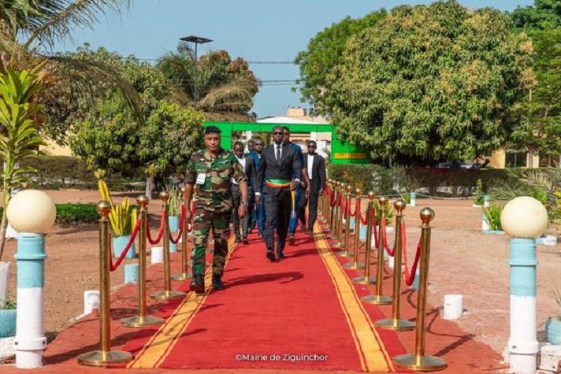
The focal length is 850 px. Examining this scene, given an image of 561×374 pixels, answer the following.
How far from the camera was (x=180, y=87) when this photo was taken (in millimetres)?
51500

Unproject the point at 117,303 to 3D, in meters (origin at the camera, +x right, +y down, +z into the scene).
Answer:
(-1.75, 1.25, 9.16)

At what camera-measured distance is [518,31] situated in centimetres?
5047

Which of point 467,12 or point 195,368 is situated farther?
point 467,12

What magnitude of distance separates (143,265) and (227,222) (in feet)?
5.92

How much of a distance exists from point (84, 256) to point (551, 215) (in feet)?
28.6

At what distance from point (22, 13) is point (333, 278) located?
6.71 meters

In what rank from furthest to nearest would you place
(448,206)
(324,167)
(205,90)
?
1. (205,90)
2. (448,206)
3. (324,167)

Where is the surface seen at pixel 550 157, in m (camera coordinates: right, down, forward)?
(15.24, -1.69, 48.25)

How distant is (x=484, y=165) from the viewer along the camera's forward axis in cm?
4791

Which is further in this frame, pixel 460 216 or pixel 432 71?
pixel 432 71

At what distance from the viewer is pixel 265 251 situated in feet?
46.7

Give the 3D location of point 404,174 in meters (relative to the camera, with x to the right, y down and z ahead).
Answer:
(5.43, -0.55, 37.41)

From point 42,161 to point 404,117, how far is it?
17.5 metres

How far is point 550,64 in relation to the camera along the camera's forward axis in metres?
40.8

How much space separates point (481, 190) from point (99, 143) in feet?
50.5

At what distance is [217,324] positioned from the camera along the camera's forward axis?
7.80 metres

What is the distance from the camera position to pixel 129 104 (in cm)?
1484

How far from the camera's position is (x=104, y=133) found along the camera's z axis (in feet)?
105

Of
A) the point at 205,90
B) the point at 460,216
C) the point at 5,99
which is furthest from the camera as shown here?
the point at 205,90

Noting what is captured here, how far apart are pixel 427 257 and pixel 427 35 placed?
30.8 metres

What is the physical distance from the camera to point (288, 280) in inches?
428

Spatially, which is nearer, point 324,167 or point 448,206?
point 324,167
